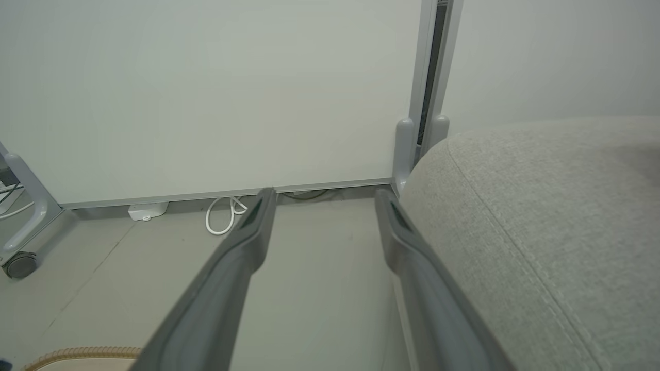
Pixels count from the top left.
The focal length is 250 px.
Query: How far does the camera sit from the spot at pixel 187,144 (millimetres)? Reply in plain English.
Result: It's 577mm away.
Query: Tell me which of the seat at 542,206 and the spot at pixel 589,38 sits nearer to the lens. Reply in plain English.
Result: The seat at 542,206 is nearer the lens.
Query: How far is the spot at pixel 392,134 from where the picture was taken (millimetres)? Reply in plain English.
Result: 589mm.
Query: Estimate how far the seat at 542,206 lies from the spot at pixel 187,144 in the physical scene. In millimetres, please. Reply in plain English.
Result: Around 635mm, point to point.
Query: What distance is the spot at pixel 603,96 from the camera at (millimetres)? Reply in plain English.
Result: Close to 543mm.
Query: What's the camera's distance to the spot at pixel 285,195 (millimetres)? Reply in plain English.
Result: Roughly 751mm from the viewpoint.
